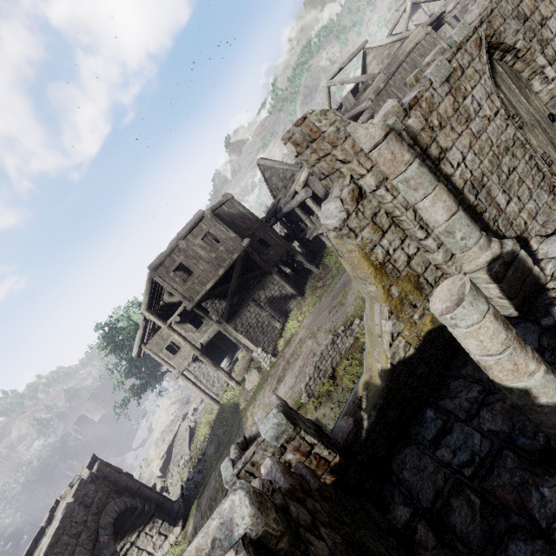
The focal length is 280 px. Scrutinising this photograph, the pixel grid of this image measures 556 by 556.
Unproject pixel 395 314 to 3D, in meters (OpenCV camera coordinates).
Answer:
(2.39, 0.75, 5.64)

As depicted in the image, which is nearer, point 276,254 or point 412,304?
point 412,304

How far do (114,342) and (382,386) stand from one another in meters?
28.8

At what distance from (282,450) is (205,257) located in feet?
41.2

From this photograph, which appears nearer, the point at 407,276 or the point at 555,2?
the point at 407,276

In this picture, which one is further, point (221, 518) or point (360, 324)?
point (360, 324)

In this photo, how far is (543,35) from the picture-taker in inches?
275

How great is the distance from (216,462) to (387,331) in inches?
547

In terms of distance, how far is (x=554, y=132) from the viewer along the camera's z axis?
7422mm

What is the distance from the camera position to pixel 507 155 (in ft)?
21.7

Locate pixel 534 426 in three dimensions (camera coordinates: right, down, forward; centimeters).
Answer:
(405, 235, 439)

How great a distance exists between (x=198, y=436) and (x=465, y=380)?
840 inches

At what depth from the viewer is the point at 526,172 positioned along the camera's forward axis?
6781mm

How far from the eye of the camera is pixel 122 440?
67750 millimetres

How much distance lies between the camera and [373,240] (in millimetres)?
5500

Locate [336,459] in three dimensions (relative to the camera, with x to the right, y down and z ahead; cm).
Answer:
(106, 328, 503)

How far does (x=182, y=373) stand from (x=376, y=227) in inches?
741

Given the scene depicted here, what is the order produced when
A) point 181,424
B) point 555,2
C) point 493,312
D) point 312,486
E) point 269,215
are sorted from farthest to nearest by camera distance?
point 181,424, point 269,215, point 555,2, point 312,486, point 493,312

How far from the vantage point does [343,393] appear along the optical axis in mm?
10109

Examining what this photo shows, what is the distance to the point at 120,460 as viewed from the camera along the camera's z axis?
48.9 meters

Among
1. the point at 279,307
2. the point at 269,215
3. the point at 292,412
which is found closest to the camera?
the point at 292,412

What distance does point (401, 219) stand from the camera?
5.46m

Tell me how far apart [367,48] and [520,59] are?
2223 centimetres
